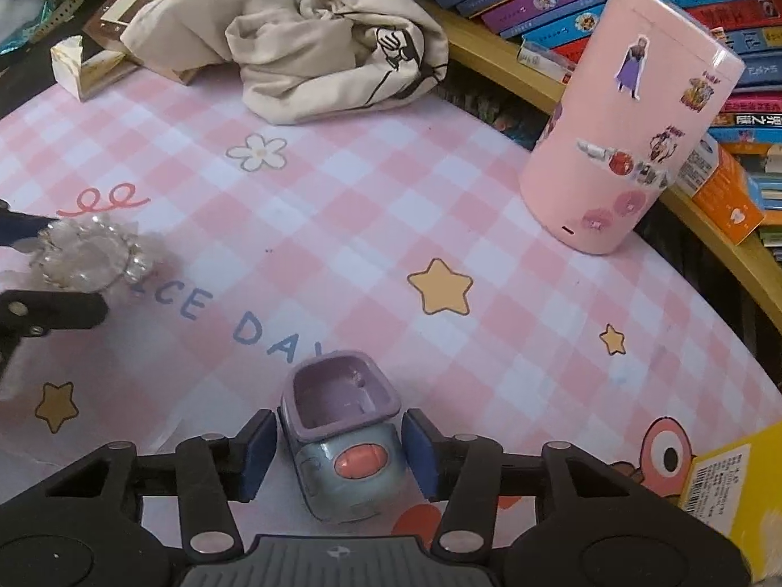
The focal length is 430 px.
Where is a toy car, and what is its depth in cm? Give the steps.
Pixel: (336, 410)
Edge pixels: (322, 356), (373, 515)
Span in the image = √((373 - 322)² + (515 - 356)²) = 167 px
Real span ≈ 5.5 cm
Distance from the camera = focal length × real span / span in the image = 430 × 5.5 / 167 = 14.2 cm
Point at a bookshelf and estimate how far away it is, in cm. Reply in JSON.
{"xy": [474, 45], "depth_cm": 28.0}
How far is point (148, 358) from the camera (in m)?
0.186
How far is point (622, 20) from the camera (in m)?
0.129
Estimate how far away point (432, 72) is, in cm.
27.1
